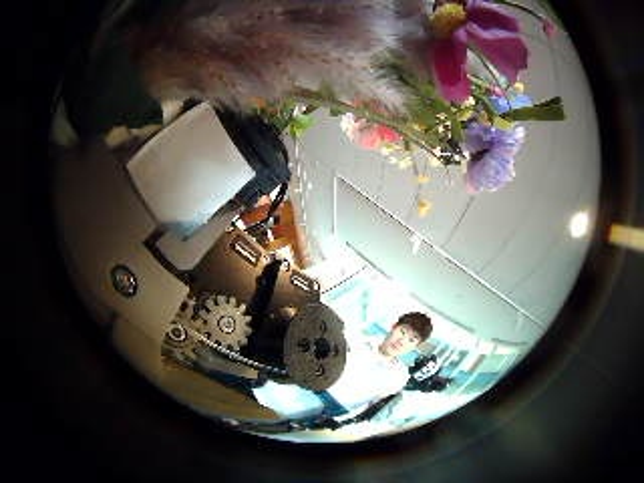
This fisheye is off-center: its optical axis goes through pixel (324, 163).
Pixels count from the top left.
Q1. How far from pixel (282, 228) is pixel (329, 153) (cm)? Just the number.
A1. 574

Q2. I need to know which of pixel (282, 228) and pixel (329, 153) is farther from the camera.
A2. pixel (282, 228)

